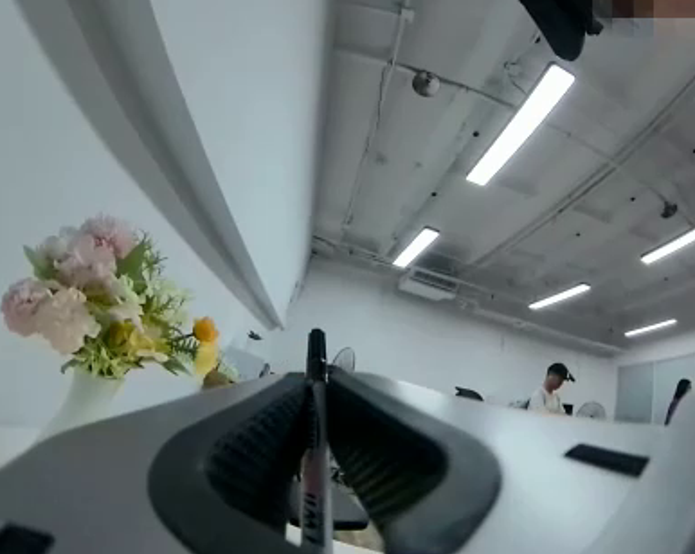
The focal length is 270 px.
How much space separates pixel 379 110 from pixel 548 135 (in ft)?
5.236

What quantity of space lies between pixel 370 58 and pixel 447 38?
0.552 meters

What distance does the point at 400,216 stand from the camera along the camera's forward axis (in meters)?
3.684

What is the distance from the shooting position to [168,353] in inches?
10.30

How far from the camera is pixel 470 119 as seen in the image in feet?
6.894

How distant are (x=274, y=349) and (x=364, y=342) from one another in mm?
1554

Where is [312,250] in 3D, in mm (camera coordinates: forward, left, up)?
(5195, 673, 500)

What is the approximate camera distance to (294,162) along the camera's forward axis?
65.35 inches

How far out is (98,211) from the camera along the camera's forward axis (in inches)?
18.76

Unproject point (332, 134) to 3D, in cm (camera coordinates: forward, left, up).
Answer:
(247.4, 12.8, 141.8)

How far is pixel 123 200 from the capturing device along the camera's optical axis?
552 millimetres

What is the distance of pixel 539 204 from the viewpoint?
292.4 centimetres

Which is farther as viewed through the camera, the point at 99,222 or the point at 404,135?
the point at 404,135

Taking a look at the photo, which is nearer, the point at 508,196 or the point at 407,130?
the point at 407,130

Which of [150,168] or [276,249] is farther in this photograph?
[276,249]

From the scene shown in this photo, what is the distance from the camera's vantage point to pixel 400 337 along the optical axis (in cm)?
493.3

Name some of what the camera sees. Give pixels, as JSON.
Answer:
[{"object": "thin black pen", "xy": [315, 434]}]

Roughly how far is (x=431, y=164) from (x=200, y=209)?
2444 mm
